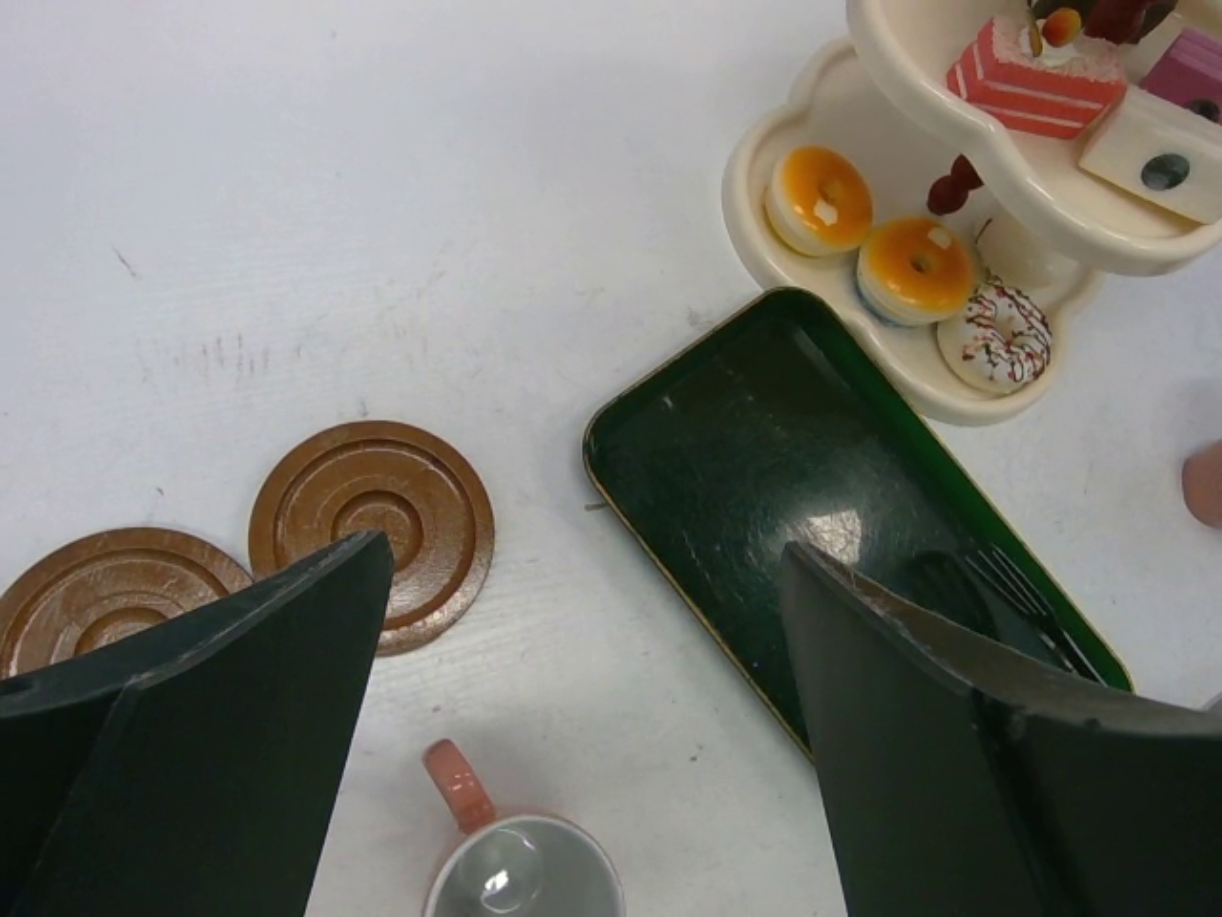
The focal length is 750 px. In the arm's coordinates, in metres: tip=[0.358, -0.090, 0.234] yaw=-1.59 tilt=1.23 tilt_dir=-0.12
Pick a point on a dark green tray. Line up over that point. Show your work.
Dark green tray: pixel (770, 438)
Where the gripper would land: (475, 651)
Offset right in the image ~ 0.155 m
Offset up in the image ~ 0.121 m
Image right, in the arm's axes = (cos(yaw), sin(yaw)) = (cos(-1.59), sin(-1.59)) = (-0.019, -1.000)
Image up, in the arm's axes = (-sin(yaw), cos(yaw)) = (1.000, -0.019)
Move = offset right * image right + offset up * image up = 0.155 * (-0.019, -1.000) + 0.121 * (1.000, -0.019) = (0.118, -0.157) m
Goal = tip + move = (0.358, -0.090) + (0.118, -0.157) = (0.476, -0.247) m
Distance to move = sqrt(0.118**2 + (-0.157)**2) = 0.196 m
Lined up already (within 0.02 m)? 0.196 >= 0.02, so no
